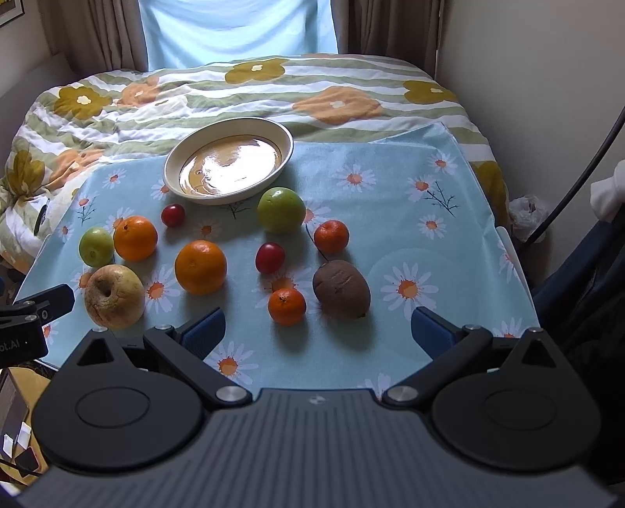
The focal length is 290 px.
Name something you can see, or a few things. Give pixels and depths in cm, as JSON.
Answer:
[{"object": "daisy-print cloth", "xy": [390, 203], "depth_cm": 37.9}, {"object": "brown fruit", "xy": [341, 289], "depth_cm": 26.7}]

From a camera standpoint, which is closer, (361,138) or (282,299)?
(282,299)

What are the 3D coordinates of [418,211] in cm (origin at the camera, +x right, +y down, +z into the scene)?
(13.5, -3.9, 36.9)

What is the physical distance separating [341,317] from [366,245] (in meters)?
0.10

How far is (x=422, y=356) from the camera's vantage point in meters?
0.26

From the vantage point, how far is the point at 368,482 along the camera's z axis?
3.4cm

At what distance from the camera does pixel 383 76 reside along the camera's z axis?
104.7 centimetres

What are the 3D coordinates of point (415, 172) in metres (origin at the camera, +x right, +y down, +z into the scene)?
(0.150, -0.103, 0.416)

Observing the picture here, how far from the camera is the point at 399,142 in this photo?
0.48 meters

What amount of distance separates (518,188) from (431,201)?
712 millimetres

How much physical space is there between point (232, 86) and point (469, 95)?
3.276 feet

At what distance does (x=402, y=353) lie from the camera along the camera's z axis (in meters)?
0.26

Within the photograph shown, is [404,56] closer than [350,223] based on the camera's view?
No

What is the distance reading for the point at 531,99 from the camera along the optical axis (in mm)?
655

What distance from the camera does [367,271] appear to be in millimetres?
318

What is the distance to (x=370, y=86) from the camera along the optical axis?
982 millimetres

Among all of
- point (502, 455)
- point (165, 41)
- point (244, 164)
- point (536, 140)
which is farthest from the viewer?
point (165, 41)
